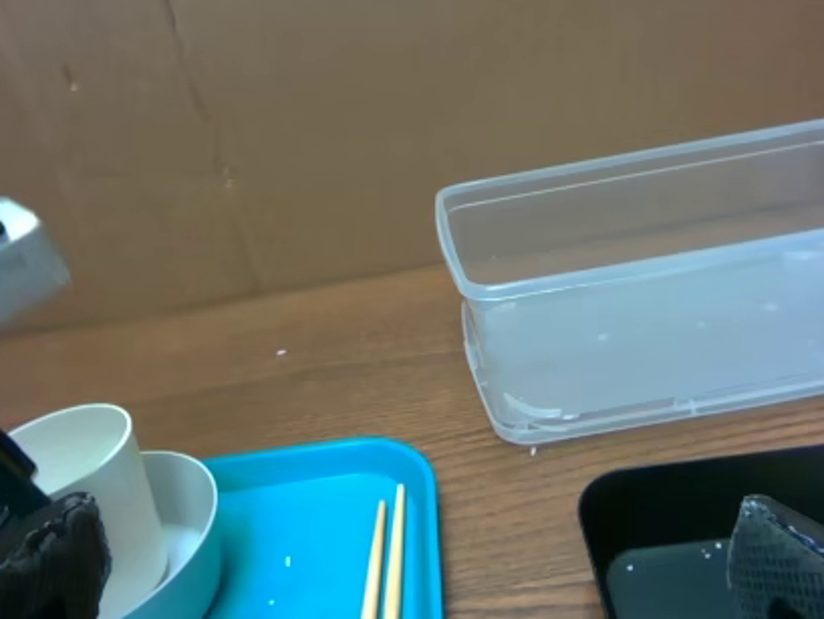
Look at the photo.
Hey, is the cup @ column 79, row 442 within 500 millimetres of your fingertips right now? Write 1 for yes and 0 for no.
1

depth of the teal tray @ column 303, row 492
(in millimeters) Tell me briefly.
Somewhere near 372 millimetres.

Which way should the end effector shift to line up with the teal tray @ column 303, row 492, left or right? Tell me briefly.
I'd say left.

